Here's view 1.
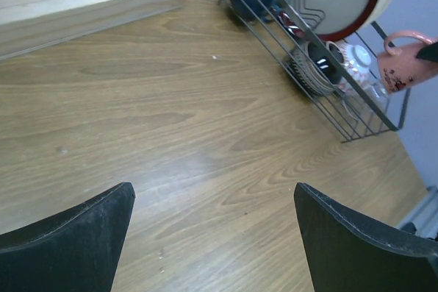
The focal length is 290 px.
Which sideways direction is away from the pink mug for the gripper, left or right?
Left

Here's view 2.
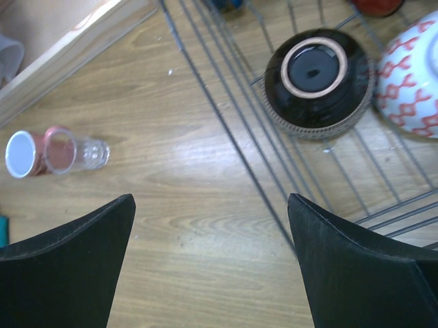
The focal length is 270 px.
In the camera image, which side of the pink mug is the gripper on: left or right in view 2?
Right

